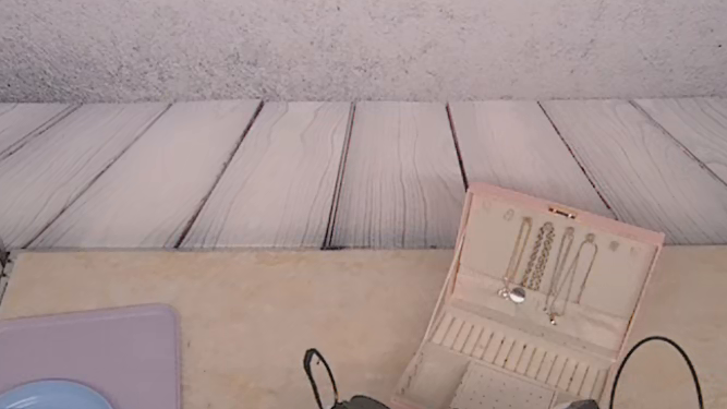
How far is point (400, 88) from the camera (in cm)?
106.4
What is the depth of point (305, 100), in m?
1.080
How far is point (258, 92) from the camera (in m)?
1.070
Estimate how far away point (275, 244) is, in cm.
126.3
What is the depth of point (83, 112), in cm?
109.3
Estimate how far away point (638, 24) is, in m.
0.995
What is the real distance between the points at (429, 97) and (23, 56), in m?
0.516
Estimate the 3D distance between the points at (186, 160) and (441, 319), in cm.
41.9
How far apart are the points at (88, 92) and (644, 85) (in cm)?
71.8
